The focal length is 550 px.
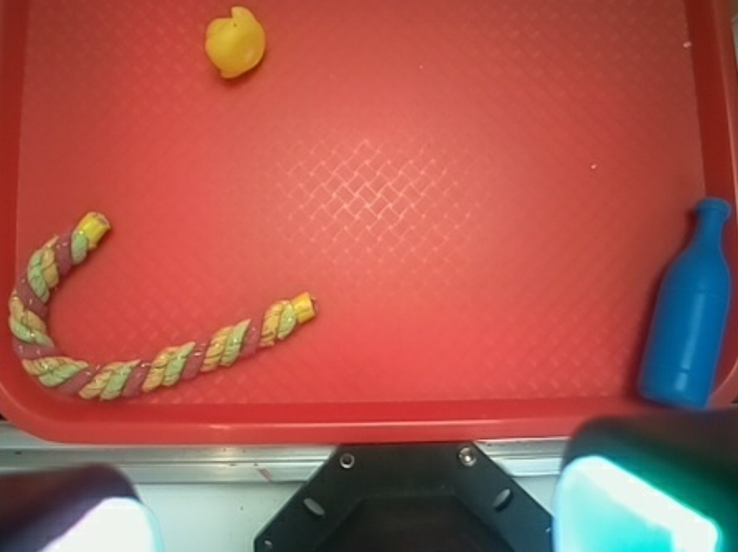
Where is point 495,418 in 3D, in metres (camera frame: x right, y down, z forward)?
(0.064, 0.071, 0.270)

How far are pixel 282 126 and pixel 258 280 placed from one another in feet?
0.275

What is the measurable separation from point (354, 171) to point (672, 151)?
17.7 centimetres

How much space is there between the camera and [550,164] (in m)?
0.299

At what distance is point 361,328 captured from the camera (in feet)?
0.937

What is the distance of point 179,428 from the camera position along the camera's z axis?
26.4cm

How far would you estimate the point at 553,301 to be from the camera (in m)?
0.291

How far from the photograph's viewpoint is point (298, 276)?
0.944 feet

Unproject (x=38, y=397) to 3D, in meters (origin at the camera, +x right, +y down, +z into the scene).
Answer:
(-0.168, 0.061, 0.266)

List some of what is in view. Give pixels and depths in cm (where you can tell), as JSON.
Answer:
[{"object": "red tray", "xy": [523, 399], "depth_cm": 28.4}, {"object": "blue toy bottle", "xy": [689, 306], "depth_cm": 27.1}, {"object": "multicolored rope", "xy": [116, 380]}, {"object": "small yellow duck", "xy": [237, 45], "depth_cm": 28.2}]

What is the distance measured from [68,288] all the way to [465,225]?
0.212 metres

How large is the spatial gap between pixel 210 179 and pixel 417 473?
186 millimetres

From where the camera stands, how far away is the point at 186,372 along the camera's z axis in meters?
0.275

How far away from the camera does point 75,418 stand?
10.41 inches

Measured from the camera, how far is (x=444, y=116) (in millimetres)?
300
